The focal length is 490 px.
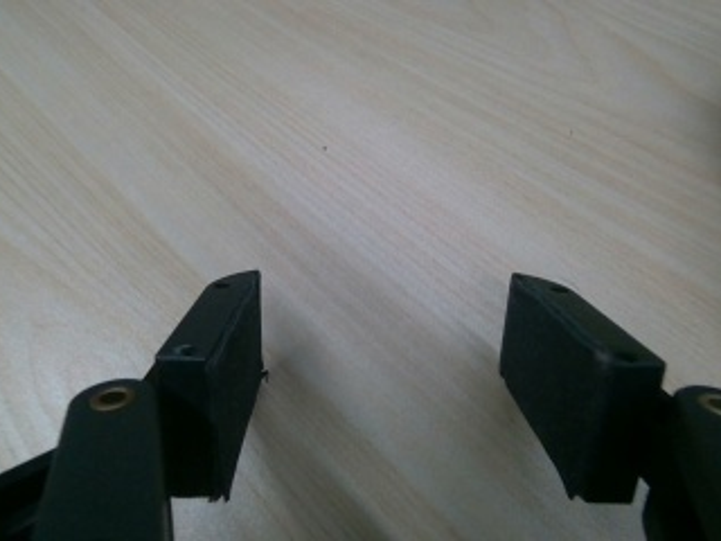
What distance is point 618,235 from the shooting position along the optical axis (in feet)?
0.417

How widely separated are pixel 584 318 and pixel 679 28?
0.147 m

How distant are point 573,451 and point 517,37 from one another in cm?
14.1

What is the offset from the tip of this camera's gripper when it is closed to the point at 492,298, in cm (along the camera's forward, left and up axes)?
(0.6, -2.8, 0.0)

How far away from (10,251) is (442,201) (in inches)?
4.55

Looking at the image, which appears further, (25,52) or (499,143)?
(25,52)

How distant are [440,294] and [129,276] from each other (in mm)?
78

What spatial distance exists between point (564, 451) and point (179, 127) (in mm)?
132

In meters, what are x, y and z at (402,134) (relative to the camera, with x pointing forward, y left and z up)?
(0.144, -0.012, 0.040)

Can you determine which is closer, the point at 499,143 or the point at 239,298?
the point at 239,298

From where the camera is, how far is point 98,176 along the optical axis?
5.36 inches

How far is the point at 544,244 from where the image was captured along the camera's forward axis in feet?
0.413

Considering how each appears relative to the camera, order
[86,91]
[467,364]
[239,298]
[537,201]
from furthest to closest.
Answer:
[86,91], [537,201], [467,364], [239,298]

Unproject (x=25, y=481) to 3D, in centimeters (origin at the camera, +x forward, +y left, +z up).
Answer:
(5.9, 4.2, -2.6)

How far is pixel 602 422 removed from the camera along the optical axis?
67 millimetres

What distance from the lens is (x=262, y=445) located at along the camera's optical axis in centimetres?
10.2

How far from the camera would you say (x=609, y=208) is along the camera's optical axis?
0.430 ft

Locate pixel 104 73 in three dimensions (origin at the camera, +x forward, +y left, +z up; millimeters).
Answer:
(157, 85, 66)

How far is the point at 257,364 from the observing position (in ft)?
0.329

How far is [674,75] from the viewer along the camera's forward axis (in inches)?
6.14

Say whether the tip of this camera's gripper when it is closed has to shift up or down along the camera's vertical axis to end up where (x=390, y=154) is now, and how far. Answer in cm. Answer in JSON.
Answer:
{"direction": "up", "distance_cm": 4.0}

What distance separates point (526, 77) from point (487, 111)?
0.066 feet

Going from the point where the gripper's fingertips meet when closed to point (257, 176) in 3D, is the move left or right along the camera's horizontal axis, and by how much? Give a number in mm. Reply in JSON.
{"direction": "left", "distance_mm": 32}

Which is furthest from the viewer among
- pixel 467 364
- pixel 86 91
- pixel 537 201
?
pixel 86 91

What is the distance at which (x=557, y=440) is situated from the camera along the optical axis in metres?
0.076

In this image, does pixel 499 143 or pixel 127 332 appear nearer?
pixel 127 332

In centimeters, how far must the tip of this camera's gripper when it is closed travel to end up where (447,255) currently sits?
2.4
